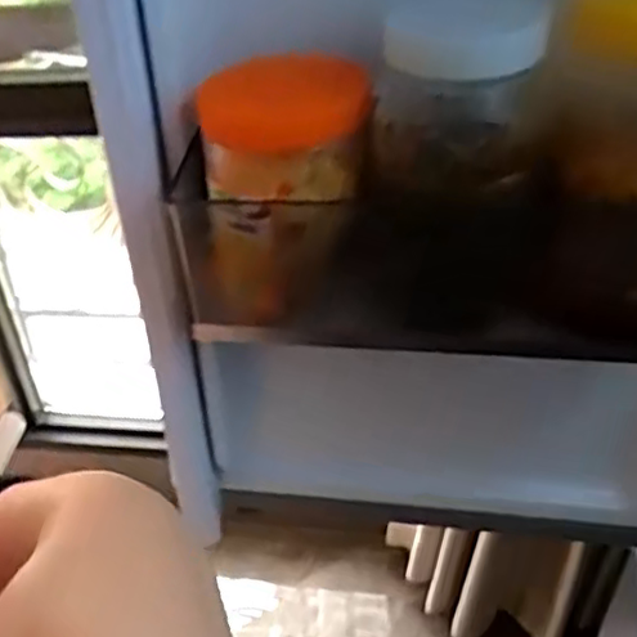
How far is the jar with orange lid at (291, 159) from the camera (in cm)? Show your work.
Edges: (272, 54), (272, 321)
Actual span ≈ 14.2 cm
Span in the image = 321 − 54 = 267 px
Focal length ≈ 800 px
Depth = focal length × actual span / span in the image = 800 × 14.2 / 267 = 42.5 cm
